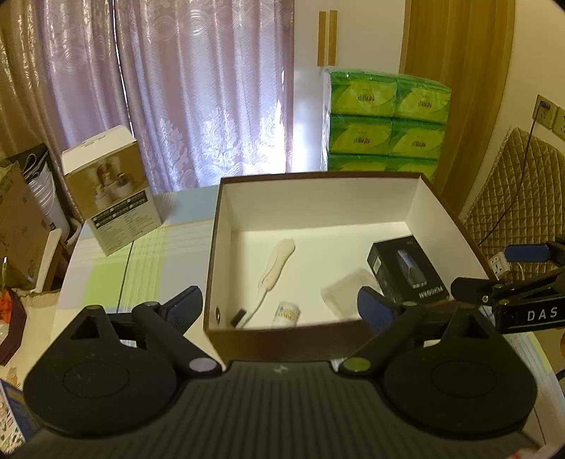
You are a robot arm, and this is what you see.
1. Please identify which of the point at (73, 112) and the point at (396, 226) is nearest the camera.
The point at (396, 226)
2. From this vantage point, how far off is the point at (171, 160), in centimeters?
131.0 centimeters
3. Find out if the point at (154, 53) is farther than 40 centimeters from the camera
Reply YES or NO.
YES
4. At what distance from the camera does the point at (394, 230) appear, in centimeters?
47.0 centimeters
